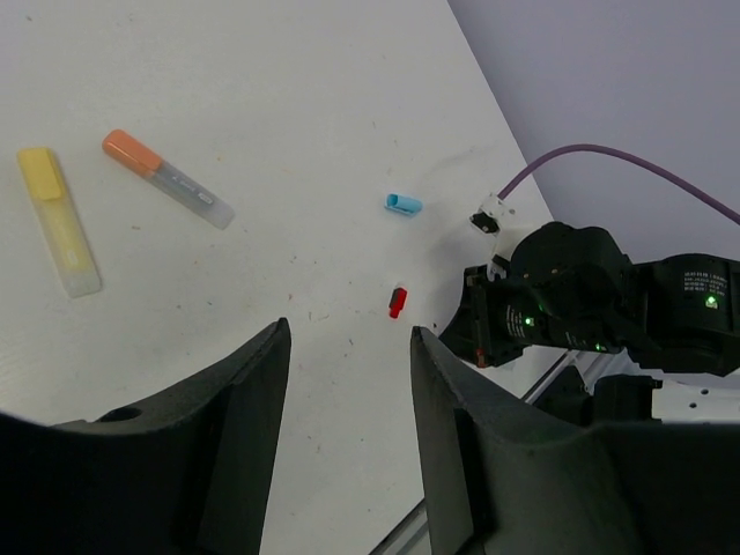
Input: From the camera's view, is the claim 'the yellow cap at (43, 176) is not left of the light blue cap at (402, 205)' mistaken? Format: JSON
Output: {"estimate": "yes"}
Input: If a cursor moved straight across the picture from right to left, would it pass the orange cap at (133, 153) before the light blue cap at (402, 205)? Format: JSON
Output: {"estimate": "no"}
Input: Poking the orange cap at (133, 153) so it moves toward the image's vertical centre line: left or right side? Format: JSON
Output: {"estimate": "left"}
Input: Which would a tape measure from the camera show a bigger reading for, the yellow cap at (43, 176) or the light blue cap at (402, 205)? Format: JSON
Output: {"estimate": "the light blue cap"}
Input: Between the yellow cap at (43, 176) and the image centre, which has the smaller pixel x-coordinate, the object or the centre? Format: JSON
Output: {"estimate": "the object"}
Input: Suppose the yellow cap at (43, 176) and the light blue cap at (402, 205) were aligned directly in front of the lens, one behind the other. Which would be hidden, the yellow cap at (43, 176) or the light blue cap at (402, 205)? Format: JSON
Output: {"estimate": "the light blue cap"}
